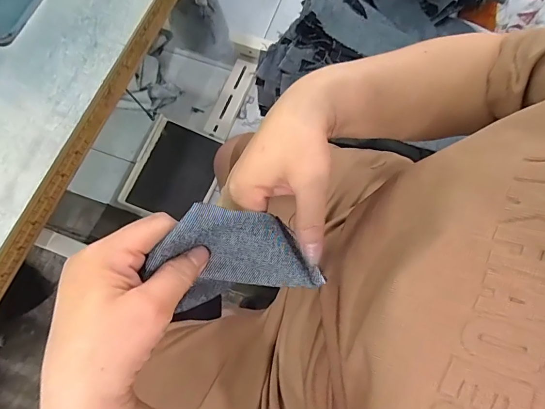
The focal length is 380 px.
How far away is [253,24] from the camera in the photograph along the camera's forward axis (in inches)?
52.13

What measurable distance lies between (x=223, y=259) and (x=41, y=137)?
0.23 metres

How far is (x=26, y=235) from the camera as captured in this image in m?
0.35

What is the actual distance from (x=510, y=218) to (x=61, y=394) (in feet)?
0.83

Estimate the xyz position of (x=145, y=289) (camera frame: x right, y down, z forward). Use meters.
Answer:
(-0.069, 0.046, 0.208)

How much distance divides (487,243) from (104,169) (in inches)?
43.64

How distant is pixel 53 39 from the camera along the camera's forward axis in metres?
0.39

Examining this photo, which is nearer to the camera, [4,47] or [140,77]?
[4,47]

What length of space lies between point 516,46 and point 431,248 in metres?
0.20

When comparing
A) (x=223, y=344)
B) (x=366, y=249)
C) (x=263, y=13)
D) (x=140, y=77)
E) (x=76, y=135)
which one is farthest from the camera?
(x=263, y=13)

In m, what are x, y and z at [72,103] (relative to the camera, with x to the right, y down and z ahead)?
(-0.193, -0.097, 0.370)

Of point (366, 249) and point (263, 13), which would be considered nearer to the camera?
point (366, 249)

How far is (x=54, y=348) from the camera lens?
0.20 metres

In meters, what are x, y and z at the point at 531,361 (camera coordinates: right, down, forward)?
(0.123, 0.074, 0.181)

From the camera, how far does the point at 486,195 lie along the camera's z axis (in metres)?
0.23

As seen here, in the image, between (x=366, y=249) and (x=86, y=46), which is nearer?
(x=366, y=249)

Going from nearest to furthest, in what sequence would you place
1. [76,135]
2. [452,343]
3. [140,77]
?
[452,343] < [76,135] < [140,77]

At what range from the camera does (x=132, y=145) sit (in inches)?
45.07

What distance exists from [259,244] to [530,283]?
15.3cm

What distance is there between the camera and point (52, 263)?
3.386ft

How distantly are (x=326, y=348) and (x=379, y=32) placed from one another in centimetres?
50.1

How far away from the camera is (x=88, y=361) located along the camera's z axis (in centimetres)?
18.8

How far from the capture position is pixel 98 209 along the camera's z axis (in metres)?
1.09
